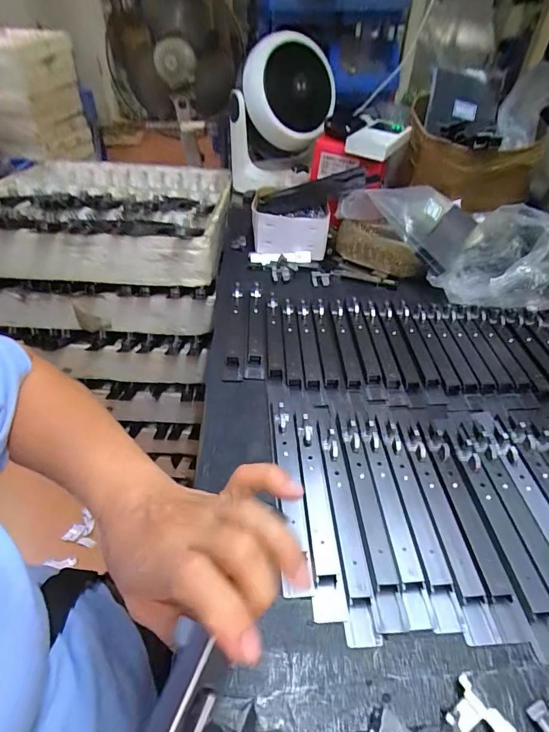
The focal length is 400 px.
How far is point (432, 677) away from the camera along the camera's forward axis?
26.8 centimetres

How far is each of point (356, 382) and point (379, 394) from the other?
3.0 cm

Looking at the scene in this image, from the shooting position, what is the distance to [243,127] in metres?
0.836

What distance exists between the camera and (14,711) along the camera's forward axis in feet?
0.618

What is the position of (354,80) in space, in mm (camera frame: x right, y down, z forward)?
(185, -658, 913)

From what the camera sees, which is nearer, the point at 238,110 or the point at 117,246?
the point at 117,246

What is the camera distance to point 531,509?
350 mm

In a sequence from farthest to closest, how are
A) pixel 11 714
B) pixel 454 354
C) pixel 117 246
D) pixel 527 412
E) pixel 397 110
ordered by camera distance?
pixel 397 110 > pixel 117 246 > pixel 454 354 > pixel 527 412 > pixel 11 714

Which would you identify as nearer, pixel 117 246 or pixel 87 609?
pixel 87 609

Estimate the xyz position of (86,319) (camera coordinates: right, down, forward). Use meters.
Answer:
(-0.365, -0.090, 0.769)

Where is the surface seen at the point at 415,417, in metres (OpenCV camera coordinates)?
(0.155, 0.056, 0.435)

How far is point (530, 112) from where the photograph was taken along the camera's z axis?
73.8cm

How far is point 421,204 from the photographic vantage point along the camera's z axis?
1.990ft

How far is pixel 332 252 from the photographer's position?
0.704 metres

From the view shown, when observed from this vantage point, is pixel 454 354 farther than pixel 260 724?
Yes

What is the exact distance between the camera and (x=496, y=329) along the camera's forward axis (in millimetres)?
560

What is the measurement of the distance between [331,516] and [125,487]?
0.568 feet

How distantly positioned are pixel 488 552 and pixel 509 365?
0.261 m

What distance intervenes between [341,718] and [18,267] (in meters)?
0.759

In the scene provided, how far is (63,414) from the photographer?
29.4cm

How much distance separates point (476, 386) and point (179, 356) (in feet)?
1.735

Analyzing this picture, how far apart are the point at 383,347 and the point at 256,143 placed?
0.658 m

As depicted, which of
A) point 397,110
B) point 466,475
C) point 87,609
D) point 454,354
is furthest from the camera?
point 397,110
